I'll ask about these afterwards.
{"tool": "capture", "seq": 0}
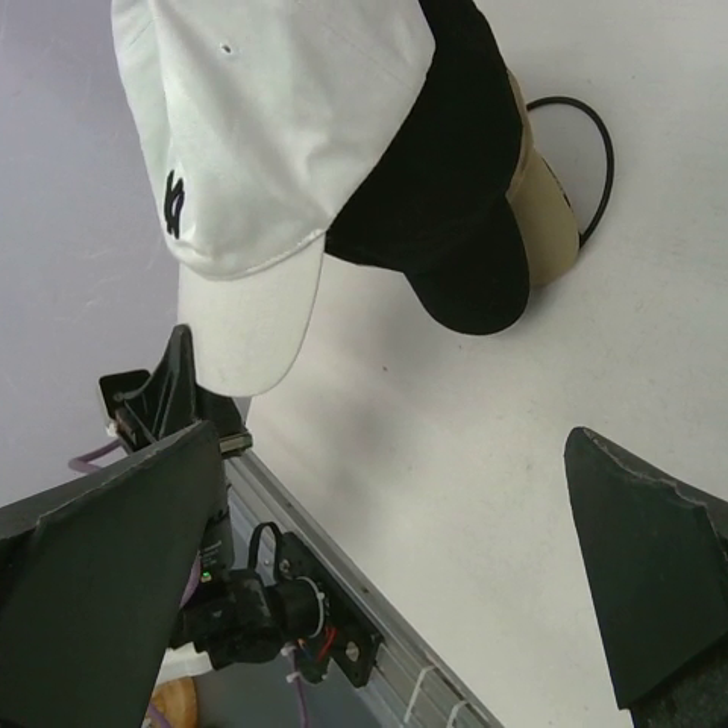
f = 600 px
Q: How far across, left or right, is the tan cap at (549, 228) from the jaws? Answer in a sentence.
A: Measured left/right from the fingertips, the tan cap at (549, 228) sits 0.094 m to the right.
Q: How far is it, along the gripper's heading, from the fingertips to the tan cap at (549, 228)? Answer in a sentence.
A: The axial distance from the jaws to the tan cap at (549, 228) is 0.246 m.
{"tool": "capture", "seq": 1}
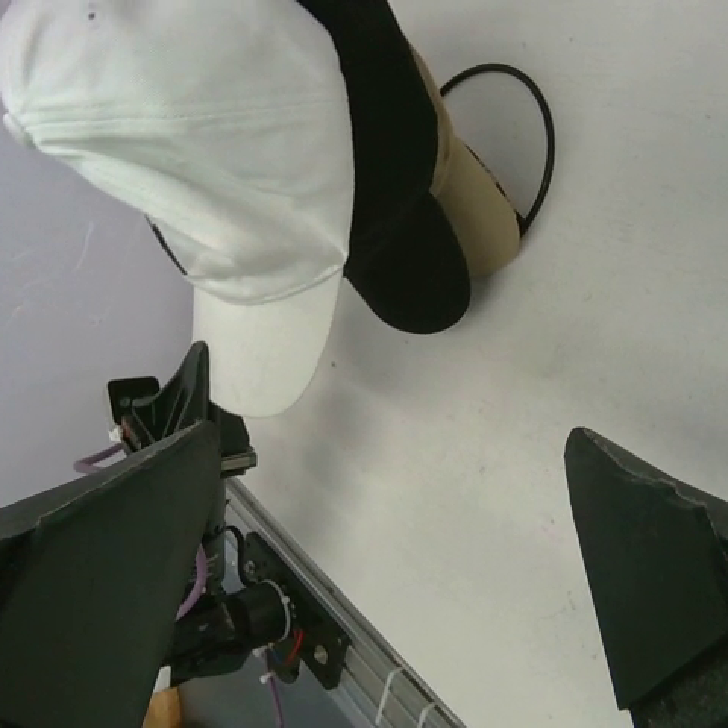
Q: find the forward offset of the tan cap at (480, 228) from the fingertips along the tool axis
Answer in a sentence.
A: Projected onto the approach axis, the distance from the fingertips to the tan cap at (480, 228) comes to 0.218 m.
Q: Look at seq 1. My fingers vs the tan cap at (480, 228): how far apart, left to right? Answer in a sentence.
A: The lateral move that lines the hand up with the tan cap at (480, 228) is 0.044 m to the right.
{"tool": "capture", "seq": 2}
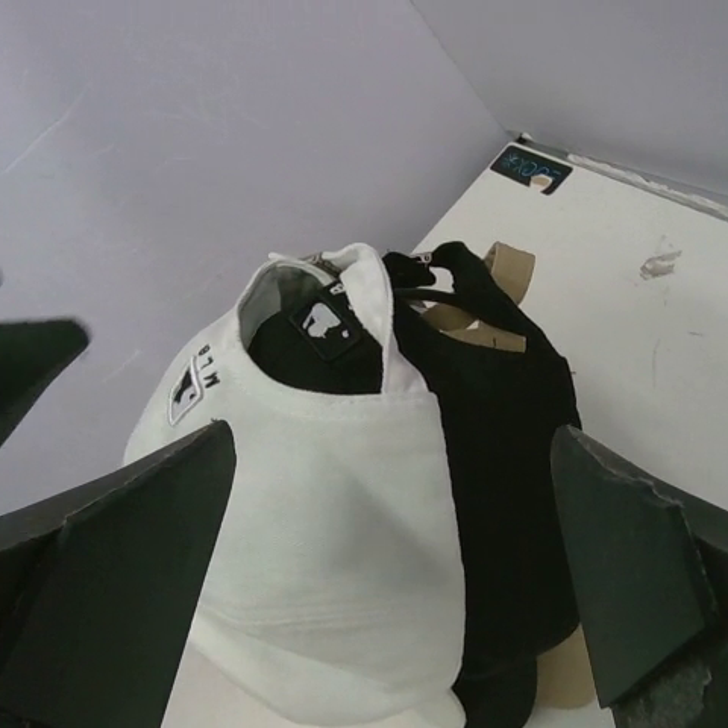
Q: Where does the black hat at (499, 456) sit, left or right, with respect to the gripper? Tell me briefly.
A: The black hat at (499, 456) lies to the gripper's right.
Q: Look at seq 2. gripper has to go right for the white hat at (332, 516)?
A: No
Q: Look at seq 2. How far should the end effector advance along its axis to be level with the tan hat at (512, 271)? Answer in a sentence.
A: The approach depth from the fingertips to the tan hat at (512, 271) is about 0.110 m.
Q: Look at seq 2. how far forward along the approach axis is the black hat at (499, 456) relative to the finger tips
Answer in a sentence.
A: In the gripper's forward direction, the gap from the tips to the black hat at (499, 456) measures 0.034 m.
